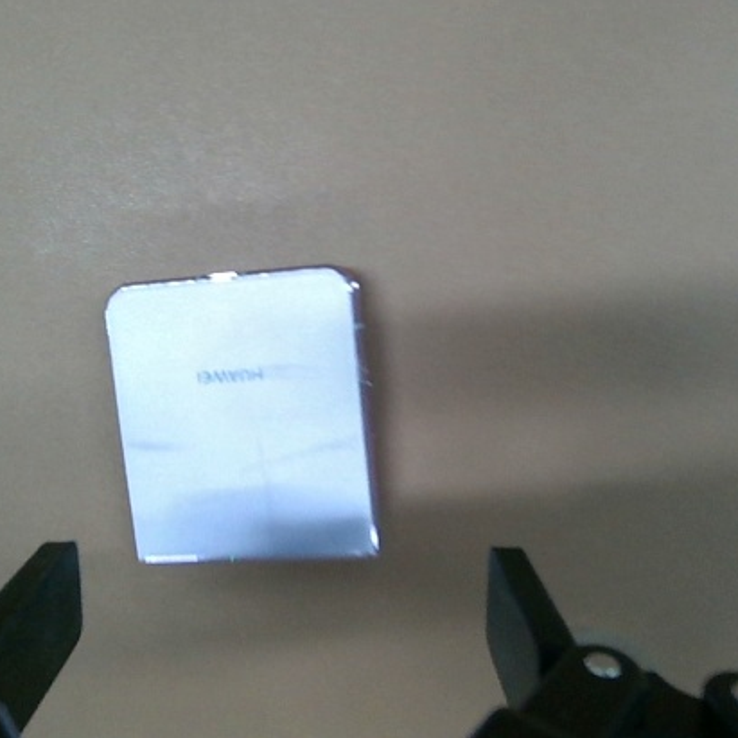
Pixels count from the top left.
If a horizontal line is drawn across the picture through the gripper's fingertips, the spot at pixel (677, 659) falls below it.
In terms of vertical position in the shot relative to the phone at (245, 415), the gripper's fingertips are further down.
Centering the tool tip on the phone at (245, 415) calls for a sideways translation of 1.5 centimetres to the left.
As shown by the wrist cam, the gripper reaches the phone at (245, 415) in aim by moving up.
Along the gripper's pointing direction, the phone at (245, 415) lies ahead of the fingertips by 4.0 centimetres.
